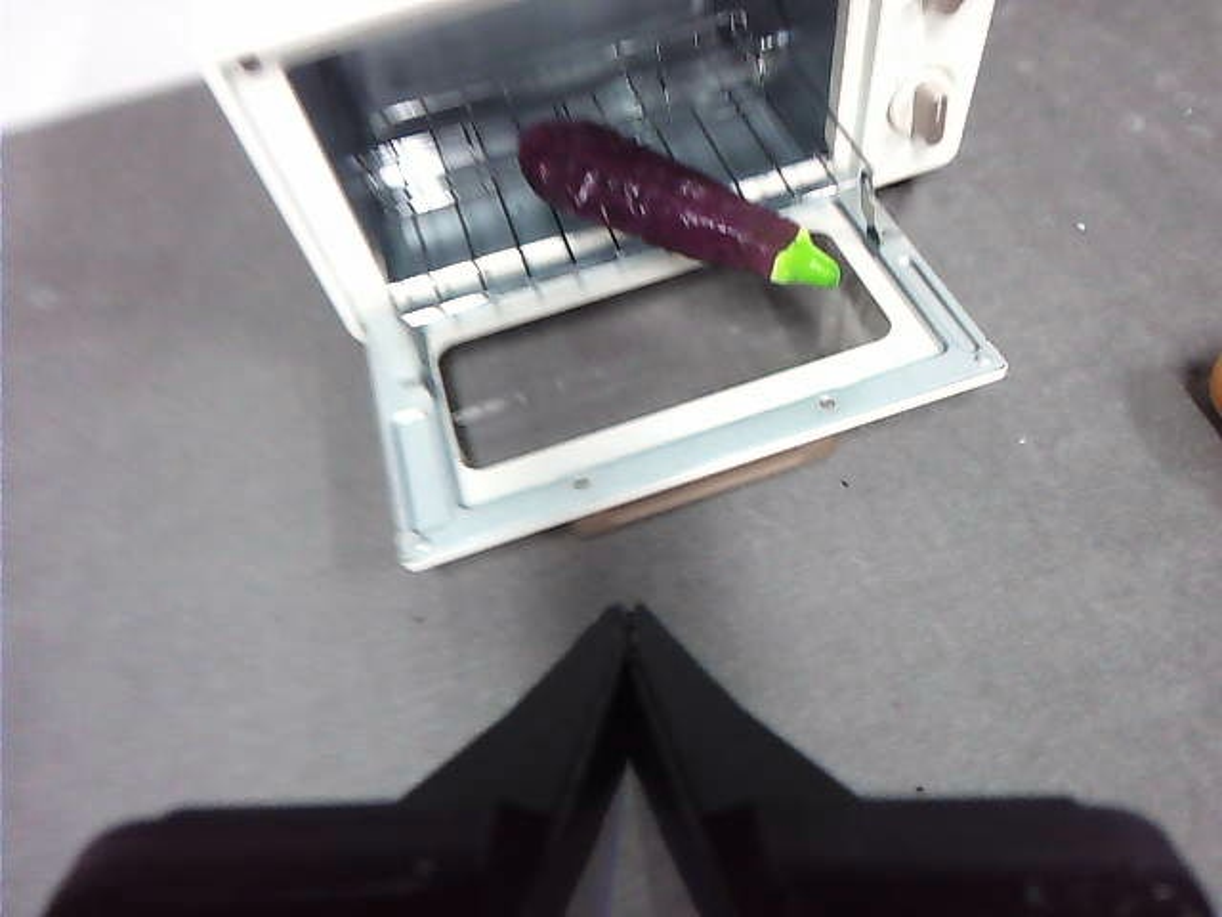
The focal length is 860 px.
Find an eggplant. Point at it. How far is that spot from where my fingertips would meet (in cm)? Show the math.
Where the fingertips would meet: at (632, 667), depth ~ 12.3 cm
Eggplant: at (583, 167), depth ~ 42.0 cm
Ahead = object depth - fingertip depth = 42.0 - 12.3 = 29.7 cm
Right of the fingertips ~ -2.2 cm
Down from the fingertips ~ -17.1 cm
Distance = sqrt(ahead**2 + right**2 + down**2) = sqrt(29.7**2 + (-2.2)**2 + (-17.1)**2) = 34.3 cm
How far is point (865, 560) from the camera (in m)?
0.41
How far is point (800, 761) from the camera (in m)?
0.09
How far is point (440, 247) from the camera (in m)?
0.49
